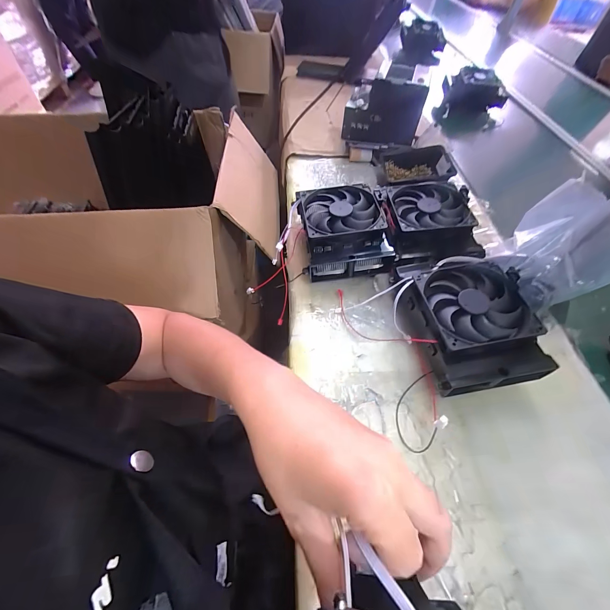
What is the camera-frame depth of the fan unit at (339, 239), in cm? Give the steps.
Edges: (338, 186), (353, 276)
Actual span across the line of sight ≈ 15.3 cm
Span in pixels = √((353 - 338)² + (276 - 186)²) = 91 px
Focal length ≈ 290 px
Depth = focal length × actual span / span in pixels = 290 × 15.3 / 91 = 48.8 cm
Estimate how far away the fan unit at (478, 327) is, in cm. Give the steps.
Edges: (444, 260), (510, 385)
Actual span across the line of sight ≈ 19.3 cm
Span in pixels = √((510 - 444)² + (385 - 260)²) = 141 px
Depth = focal length × actual span / span in pixels = 290 × 19.3 / 141 = 39.7 cm
